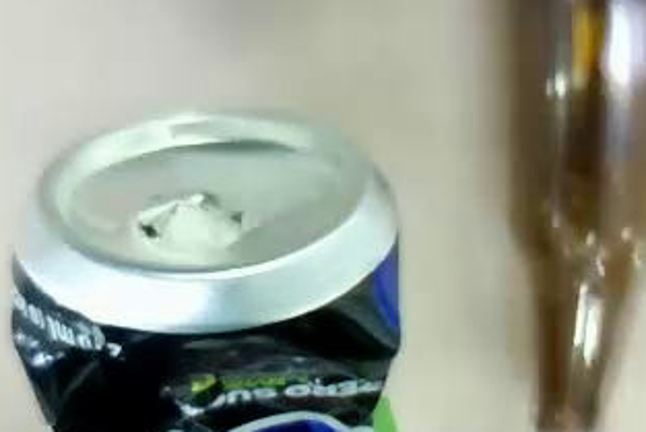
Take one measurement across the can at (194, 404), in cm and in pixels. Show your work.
Physical size ~ 4.8 cm
Endpoints: (40, 404), (376, 404)
Apparent size = 376 - 40 = 336 px
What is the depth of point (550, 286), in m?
0.221
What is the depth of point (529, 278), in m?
0.259
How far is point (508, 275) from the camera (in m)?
0.259
